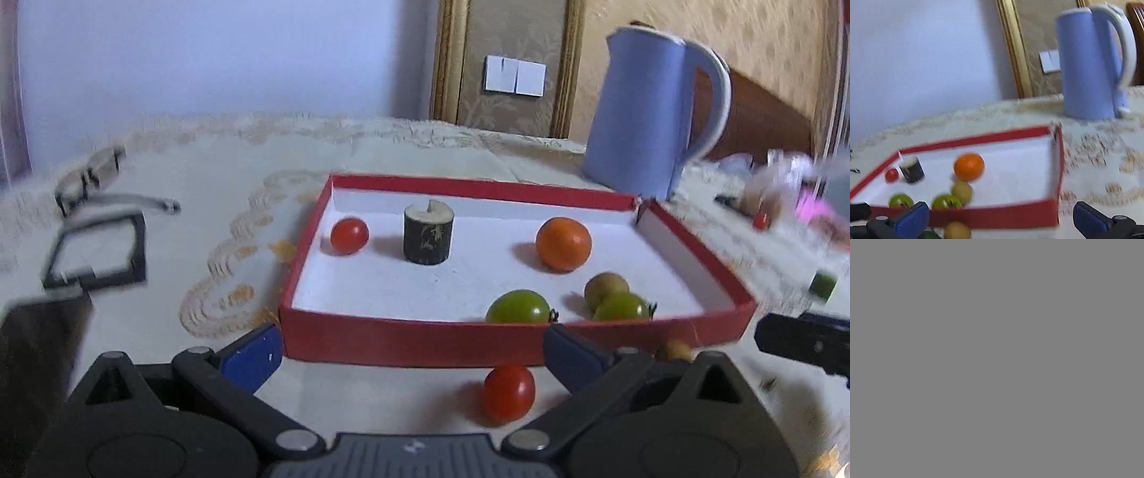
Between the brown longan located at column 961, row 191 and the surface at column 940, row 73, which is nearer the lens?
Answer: Closer: the brown longan located at column 961, row 191
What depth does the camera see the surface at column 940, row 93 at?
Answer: Estimated at 110.7 centimeters.
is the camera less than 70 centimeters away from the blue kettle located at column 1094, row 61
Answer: yes
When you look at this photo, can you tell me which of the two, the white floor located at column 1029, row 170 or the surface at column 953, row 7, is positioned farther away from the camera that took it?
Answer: I think the surface at column 953, row 7.
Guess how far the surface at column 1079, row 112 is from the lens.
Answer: Looks like 44.6 centimeters.
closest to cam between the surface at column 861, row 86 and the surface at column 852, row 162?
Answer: It looks like the surface at column 852, row 162 is nearer.
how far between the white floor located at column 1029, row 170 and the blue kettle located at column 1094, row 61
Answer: ~25.6 centimeters
